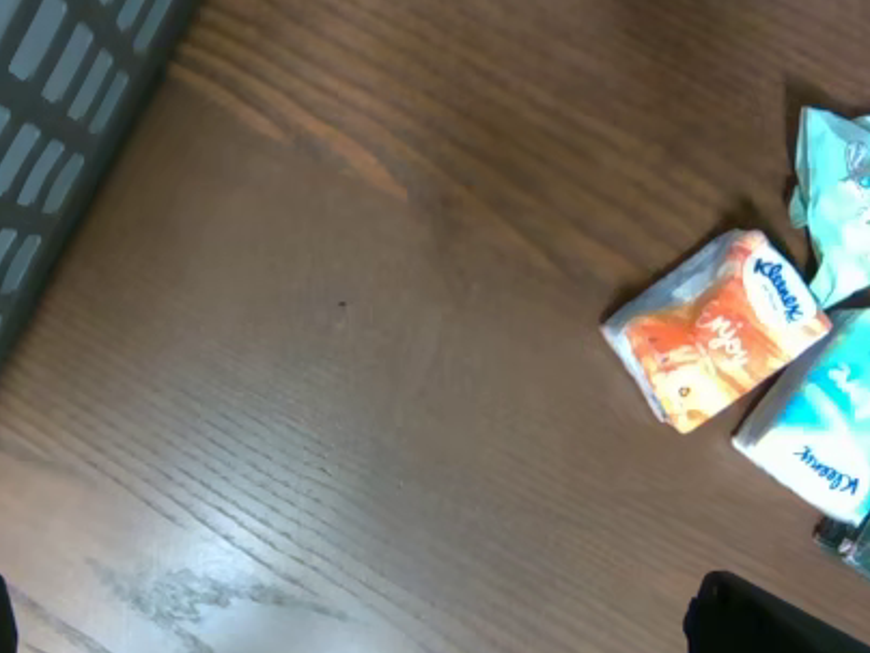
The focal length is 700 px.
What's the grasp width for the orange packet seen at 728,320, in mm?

about 75 millimeters

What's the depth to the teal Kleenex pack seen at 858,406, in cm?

about 27.2 centimeters

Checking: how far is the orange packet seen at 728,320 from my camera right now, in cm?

about 27.2 centimeters

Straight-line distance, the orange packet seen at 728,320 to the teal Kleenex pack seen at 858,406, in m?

about 0.062 meters

